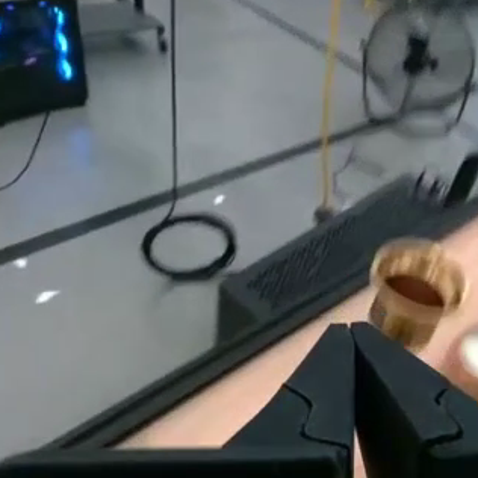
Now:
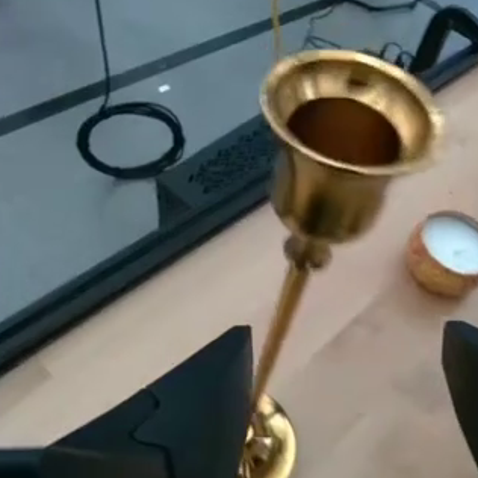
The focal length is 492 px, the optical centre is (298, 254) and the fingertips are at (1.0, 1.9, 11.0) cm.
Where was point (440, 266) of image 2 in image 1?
[474, 377]
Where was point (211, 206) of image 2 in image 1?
[277, 318]
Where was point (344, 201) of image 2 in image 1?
[410, 333]
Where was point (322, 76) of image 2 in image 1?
[402, 263]
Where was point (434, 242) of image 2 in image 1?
[471, 355]
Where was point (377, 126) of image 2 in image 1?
[429, 291]
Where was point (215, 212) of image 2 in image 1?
[280, 323]
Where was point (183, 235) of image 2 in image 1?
[251, 343]
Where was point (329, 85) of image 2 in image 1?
[405, 268]
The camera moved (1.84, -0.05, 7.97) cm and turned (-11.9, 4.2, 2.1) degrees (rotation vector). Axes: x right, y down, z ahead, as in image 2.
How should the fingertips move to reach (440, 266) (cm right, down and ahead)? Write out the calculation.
Same point in image 1: (474, 377)
Lens distortion: small
With the camera's turn undone = (474, 377) rotated by (11.9, -4.2, -2.1) degrees = (432, 265)
Disparity in x = 432 − 440 = -8 px, too small to triangulate
Depth ≈ 34.4 cm
Right of the camera = (x − centre x) × depth ÷ focal length = (440 − 298) × 34.4 ÷ 492 = 9.9 cm
Down from the camera = (y − centre y) × depth ÷ focal length = (266 − 254) × 34.4 ÷ 492 = 0.8 cm
From the fingertips = (right, down, depth) − fingertips = (9.9, 0.8, 34.4) − (1.0, 1.9, 11.0) = (8.9, -1.1, 23.4) cm
Is that point where the fingertips would close? no
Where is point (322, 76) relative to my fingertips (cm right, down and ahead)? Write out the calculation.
Same point in image 1: (402, 263)
Lens distortion: small
With the camera's turn undone = (402, 263) rotated by (11.9, -4.2, -2.1) degrees = (365, 157)
Disparity in y = 157 − 76 = 81 px
Pixels from centre = 157 − 254 = -97 px
Depth = (focal length × move down − pixels from centre × move ahead) ÷ disparity = (492 × (-0.05) − (-97) × 7.97) ÷ 81 = (-24.6 − (-773.09)) ÷ 81 = 748.49 ÷ 81 = 9.2 cm
Right of the camera = (x − centre x) × depth ÷ focal length = (322 − 298) × 9.2 ÷ 492 = 0.4 cm
Down from the camera = (y − centre y) × depth ÷ focal length = (76 − 254) × 9.2 ÷ 492 = -3.3 cm
From the fingertips = (right, down, depth) − fingertips = (0.4, -3.3, 9.2) − (1.0, 1.9, 11.0) = (-0.6, -5.2, -1.8) cm
Is that point where the fingertips would close? no
